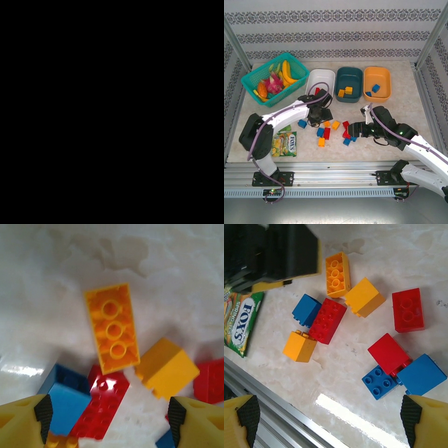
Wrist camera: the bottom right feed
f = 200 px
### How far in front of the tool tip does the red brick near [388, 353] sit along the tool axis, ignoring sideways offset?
Approximately 4.7 inches.

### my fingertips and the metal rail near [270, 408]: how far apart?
Approximately 11.7 inches.

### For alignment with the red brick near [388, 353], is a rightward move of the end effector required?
Yes.

